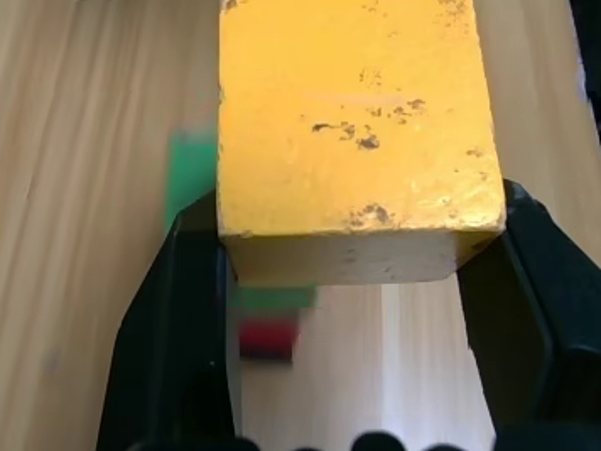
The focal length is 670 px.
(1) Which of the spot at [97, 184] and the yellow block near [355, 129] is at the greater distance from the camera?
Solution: The spot at [97, 184]
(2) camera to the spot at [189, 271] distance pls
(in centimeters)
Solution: 9.9 cm
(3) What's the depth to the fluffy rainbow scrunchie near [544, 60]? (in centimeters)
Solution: Not visible
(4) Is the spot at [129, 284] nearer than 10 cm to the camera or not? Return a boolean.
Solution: False
